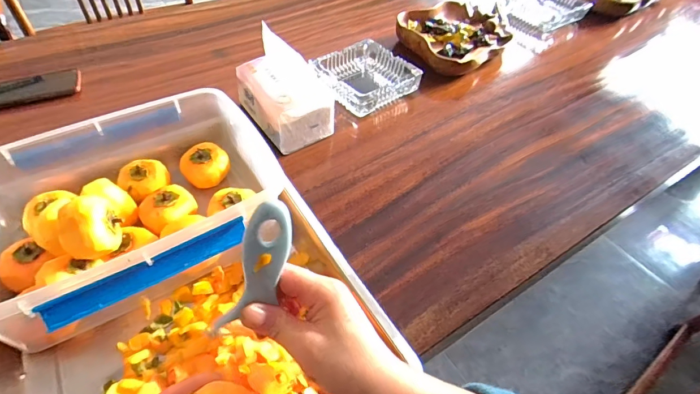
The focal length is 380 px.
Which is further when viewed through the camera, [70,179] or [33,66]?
[33,66]

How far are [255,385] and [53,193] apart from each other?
0.330 meters

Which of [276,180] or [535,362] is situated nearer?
[276,180]

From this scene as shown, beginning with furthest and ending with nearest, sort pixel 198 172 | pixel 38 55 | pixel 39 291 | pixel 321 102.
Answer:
pixel 38 55 → pixel 321 102 → pixel 198 172 → pixel 39 291

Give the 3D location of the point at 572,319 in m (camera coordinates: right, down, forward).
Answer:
(0.717, 0.393, 1.299)

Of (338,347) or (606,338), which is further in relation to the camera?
(606,338)

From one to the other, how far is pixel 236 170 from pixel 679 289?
1638 millimetres

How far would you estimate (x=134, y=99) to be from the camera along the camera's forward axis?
25.47 inches

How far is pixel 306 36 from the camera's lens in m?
0.818

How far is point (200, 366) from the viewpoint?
34.7 centimetres

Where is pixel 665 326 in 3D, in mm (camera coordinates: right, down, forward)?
(1040, 427, 1349)

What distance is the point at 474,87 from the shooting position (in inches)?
30.63

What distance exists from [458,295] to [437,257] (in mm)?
51

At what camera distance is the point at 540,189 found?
1.844 feet

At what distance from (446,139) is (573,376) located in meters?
0.975

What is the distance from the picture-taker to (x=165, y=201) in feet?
1.455

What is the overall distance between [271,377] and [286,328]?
0.103 meters

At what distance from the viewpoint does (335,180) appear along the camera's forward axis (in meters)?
0.547

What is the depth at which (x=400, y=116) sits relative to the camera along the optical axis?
687 millimetres

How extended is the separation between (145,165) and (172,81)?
280mm

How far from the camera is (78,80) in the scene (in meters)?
0.651

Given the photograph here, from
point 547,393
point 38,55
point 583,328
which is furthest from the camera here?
point 583,328

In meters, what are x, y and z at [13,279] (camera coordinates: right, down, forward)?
(-0.343, 0.084, 0.373)
